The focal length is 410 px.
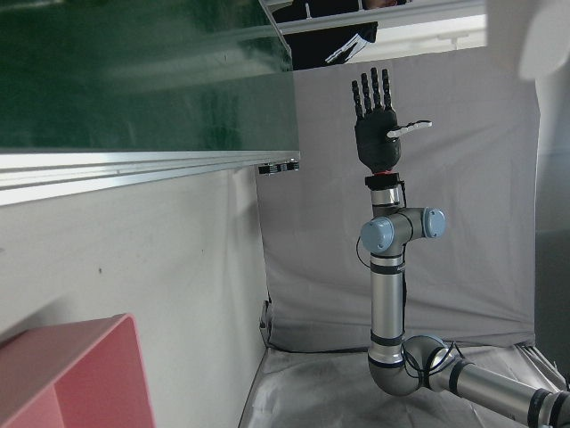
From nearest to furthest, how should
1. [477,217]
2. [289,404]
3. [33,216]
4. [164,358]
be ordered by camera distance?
[33,216]
[164,358]
[289,404]
[477,217]

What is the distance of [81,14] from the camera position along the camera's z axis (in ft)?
0.63

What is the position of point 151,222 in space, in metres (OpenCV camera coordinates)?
(-0.220, 0.014, 0.672)

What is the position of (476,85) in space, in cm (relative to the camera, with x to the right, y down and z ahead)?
(60.7, -40.9, 130.6)

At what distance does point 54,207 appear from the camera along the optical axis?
45.4cm

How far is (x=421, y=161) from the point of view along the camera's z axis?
1374mm

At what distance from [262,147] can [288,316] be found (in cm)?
103.8

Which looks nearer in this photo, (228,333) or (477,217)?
(228,333)

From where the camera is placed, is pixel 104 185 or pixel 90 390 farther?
pixel 90 390

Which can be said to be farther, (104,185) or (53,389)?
(53,389)

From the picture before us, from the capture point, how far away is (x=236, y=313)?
1109mm

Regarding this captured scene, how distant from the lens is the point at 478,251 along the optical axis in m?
1.39

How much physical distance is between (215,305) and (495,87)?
1.09 m

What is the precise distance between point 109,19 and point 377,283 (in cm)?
86.2

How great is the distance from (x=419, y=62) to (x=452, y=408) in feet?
3.39

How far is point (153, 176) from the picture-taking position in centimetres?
25.5

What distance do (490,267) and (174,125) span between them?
4.491 ft

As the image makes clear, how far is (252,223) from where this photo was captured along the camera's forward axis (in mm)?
1381

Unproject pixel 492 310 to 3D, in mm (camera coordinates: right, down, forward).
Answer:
(715, 335, 1418)

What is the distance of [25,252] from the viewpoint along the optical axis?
0.41m

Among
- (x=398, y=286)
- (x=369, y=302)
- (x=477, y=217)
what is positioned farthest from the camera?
(x=369, y=302)

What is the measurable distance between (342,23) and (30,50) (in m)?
1.30

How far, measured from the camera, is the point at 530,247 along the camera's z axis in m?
1.36
